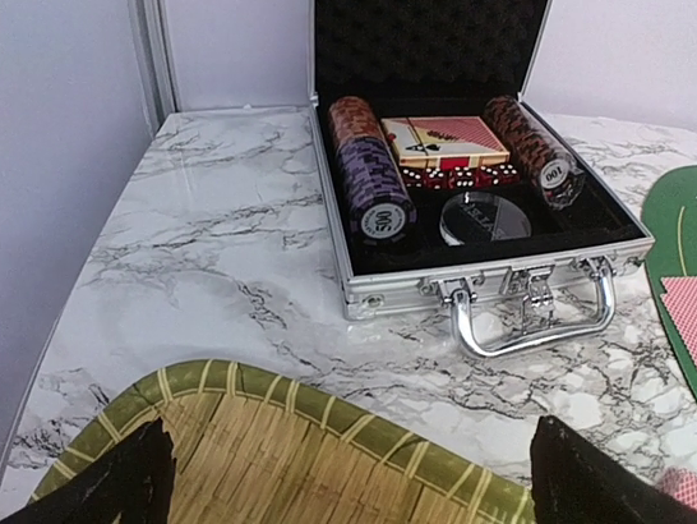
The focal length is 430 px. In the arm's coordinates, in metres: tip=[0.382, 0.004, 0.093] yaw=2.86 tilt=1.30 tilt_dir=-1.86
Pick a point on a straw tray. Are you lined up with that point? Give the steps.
Straw tray: at (314, 440)
Going straight down, the gripper lands at: (345, 509)
Gap right in the picture: about -0.012 m
Gap up in the picture: about 0.027 m
Picture right, in the arm's axes = (cos(yaw), sin(yaw)) = (cos(2.86), sin(2.86)) = (-0.961, 0.278)
Picture up, in the arm's axes = (-sin(yaw), cos(yaw)) = (-0.278, -0.961)
Move = gap right * picture right + gap up * picture up = -0.012 * (-0.961, 0.278) + 0.027 * (-0.278, -0.961) = (0.004, -0.029) m
New position = tip + move = (0.382, 0.004) + (0.004, -0.029) = (0.386, -0.025) m
Distance to move = sqrt(0.004^2 + (-0.029)^2) = 0.029 m
Lined up (within 0.02 m)? 0.029 >= 0.02, so no
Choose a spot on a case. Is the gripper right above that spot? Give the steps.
Case: at (479, 275)
Going straight down, the gripper lands at: (345, 509)
Gap right in the picture: about 0.068 m
Gap up in the picture: about 0.109 m
Picture right, in the arm's axes = (cos(yaw), sin(yaw)) = (cos(2.86), sin(2.86)) = (-0.961, 0.278)
Picture up, in the arm's axes = (-sin(yaw), cos(yaw)) = (-0.278, -0.961)
Move = gap right * picture right + gap up * picture up = 0.068 * (-0.961, 0.278) + 0.109 * (-0.278, -0.961) = (-0.096, -0.086) m
New position = tip + move = (0.382, 0.004) + (-0.096, -0.086) = (0.286, -0.082) m
Distance to move = sqrt((-0.096)^2 + (-0.086)^2) = 0.129 m
Lined up (within 0.02 m)? 0.129 >= 0.02, so no
